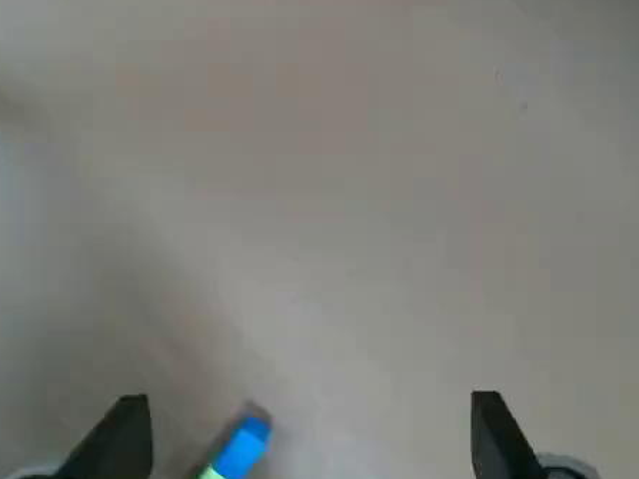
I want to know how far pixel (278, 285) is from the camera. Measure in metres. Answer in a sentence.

The estimated depth of pixel (278, 285) from the camera is 0.382 m.

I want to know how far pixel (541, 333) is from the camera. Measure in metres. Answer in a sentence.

The estimated depth of pixel (541, 333) from the camera is 0.371 m.

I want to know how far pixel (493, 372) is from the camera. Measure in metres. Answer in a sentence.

The estimated depth of pixel (493, 372) from the camera is 0.379 m.

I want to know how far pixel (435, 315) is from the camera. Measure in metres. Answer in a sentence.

The estimated depth of pixel (435, 315) from the camera is 0.376 m.

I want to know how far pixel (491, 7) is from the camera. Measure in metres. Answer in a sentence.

The estimated depth of pixel (491, 7) from the camera is 0.334 m.

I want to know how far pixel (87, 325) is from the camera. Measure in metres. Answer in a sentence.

The estimated depth of pixel (87, 325) from the camera is 0.400 m.

